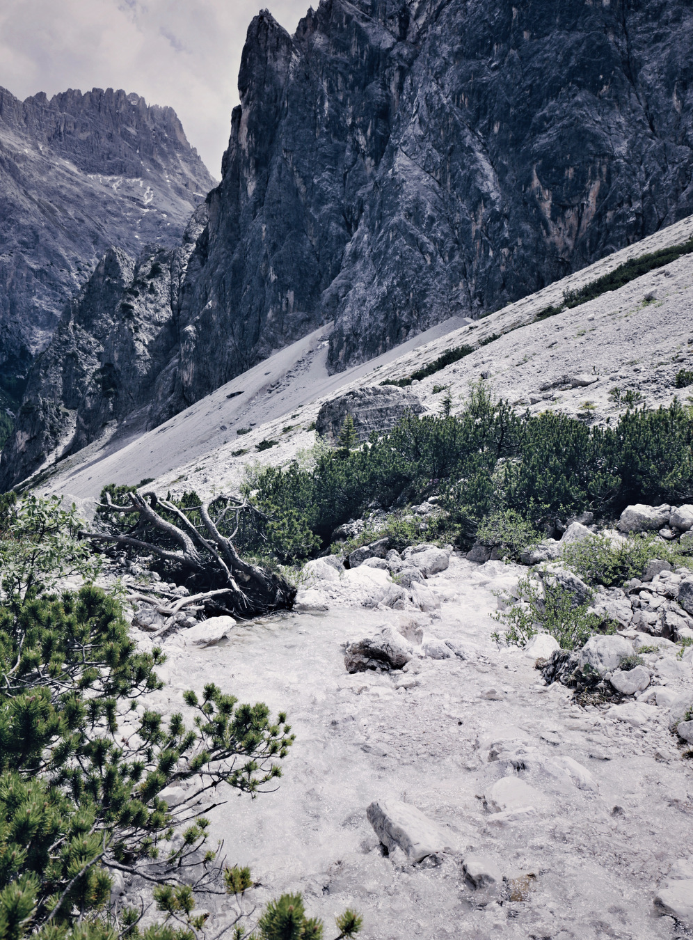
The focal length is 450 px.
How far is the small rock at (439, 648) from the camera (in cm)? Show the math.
Edges: (424, 651), (453, 651)
True size ~ 37.7 cm
Size in the image = 453 - 424 = 29 px
Distance from the camera = focal length * true size / size in the image = 450 * 37.7 / 29 = 585.0 cm
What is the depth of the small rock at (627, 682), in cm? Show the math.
Edges: (609, 681), (650, 673)
True size ~ 40.8 cm
Size in the image = sqrt((650 - 609)**2 + (681 - 673)**2) = 42 px
Distance from the camera = focal length * true size / size in the image = 450 * 40.8 / 42 = 437.1 cm
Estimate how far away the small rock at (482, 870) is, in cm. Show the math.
Edges: (464, 871), (500, 872)
True size ~ 22.5 cm
Size in the image = sqrt((500 - 464)**2 + (872 - 871)**2) = 36 px
Distance from the camera = focal length * true size / size in the image = 450 * 22.5 / 36 = 281.2 cm
